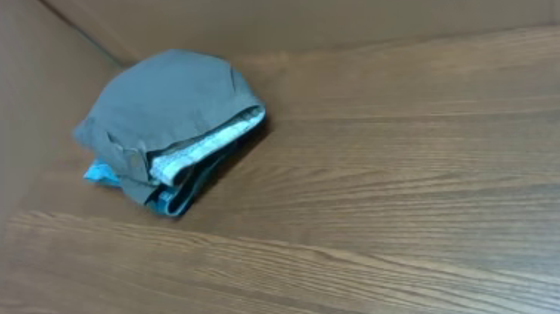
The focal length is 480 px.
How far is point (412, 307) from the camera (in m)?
0.526
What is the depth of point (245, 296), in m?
0.619
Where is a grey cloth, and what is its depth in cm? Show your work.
Location: (180, 94)
Edge pixels: (105, 161), (224, 61)
Apparent size = sqrt((224 - 105)^2 + (161 - 61)^2) = 155 px
Actual size: about 24.9 cm
Depth = focal length * actual size / apparent size = 480 * 24.9 / 155 = 77.1 cm
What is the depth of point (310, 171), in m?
0.693
